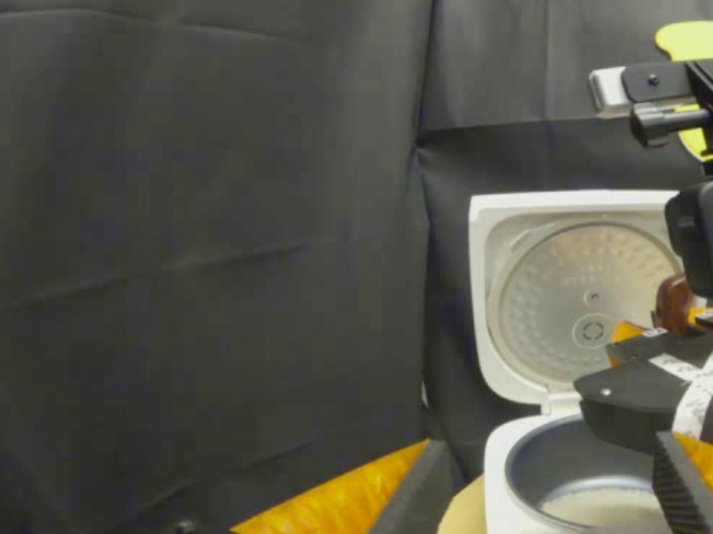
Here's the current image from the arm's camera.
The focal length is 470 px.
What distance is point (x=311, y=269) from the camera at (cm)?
85
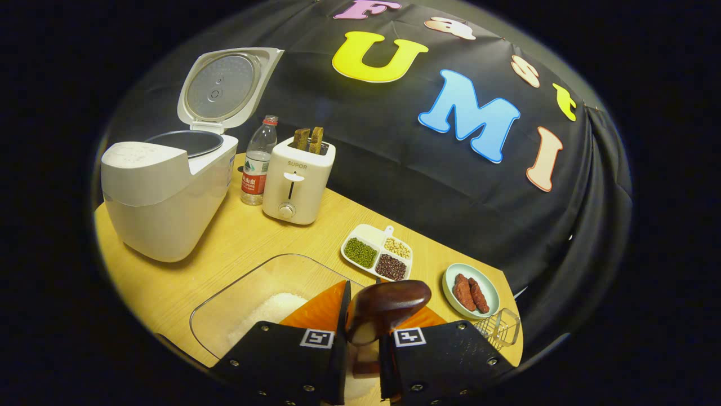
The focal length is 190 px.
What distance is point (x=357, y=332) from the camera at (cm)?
7
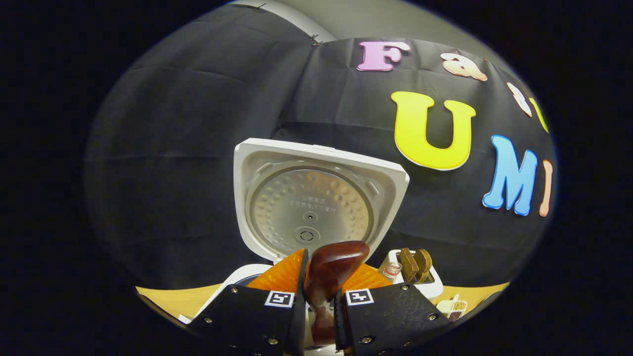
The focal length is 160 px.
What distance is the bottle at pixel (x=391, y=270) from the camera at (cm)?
22
